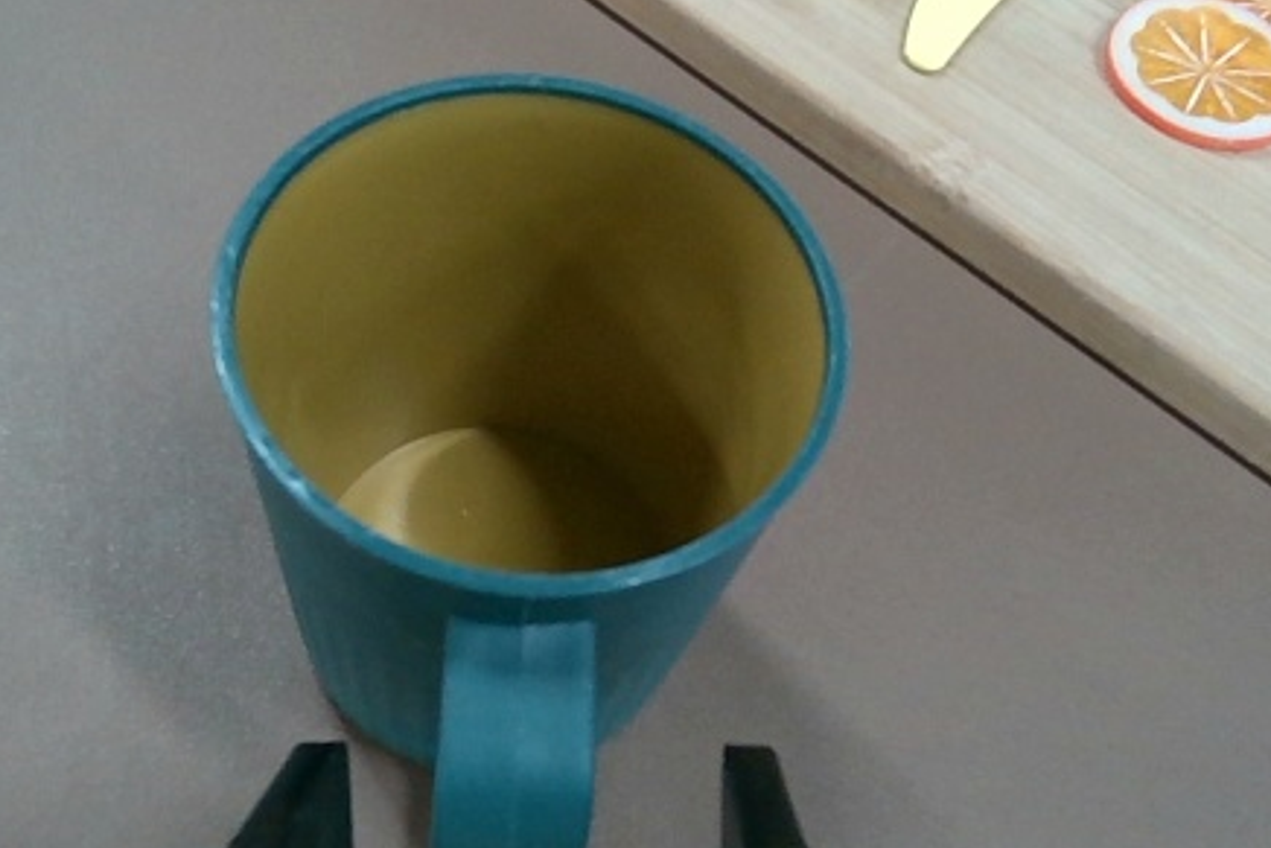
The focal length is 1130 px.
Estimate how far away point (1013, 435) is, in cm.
26.8
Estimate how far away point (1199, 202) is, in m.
0.30
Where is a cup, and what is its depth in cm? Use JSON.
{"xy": [532, 330], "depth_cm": 21.8}
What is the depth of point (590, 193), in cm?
18.4
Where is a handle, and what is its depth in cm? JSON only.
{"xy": [514, 782], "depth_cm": 12.7}
